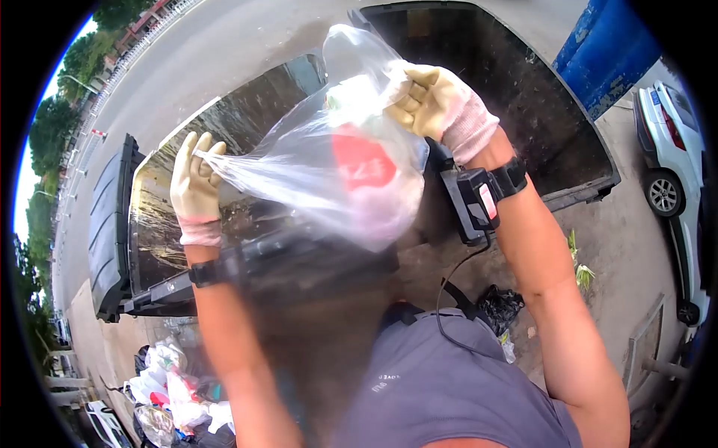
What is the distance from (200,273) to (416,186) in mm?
381

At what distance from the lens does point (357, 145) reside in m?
0.315

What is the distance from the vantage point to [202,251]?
0.261 m

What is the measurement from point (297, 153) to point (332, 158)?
0.179 ft

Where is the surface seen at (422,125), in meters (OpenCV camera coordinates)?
(0.072, -0.145, 0.265)

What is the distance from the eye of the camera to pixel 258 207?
1.531 m

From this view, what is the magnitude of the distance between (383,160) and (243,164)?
8.66 inches

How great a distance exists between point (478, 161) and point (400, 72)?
0.146 meters

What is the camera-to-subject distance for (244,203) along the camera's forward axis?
151.7 cm

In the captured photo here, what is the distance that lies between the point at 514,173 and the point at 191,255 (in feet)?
1.390

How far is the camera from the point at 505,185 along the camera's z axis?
21.9 cm

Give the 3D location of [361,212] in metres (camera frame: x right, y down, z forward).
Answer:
(-0.009, -0.041, 0.362)

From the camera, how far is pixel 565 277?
0.207 meters

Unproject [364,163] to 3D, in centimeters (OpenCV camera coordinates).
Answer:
(-0.4, -11.6, 34.6)

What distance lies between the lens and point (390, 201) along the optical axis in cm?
36.5

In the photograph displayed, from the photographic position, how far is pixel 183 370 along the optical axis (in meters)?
0.748

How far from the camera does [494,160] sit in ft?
0.715
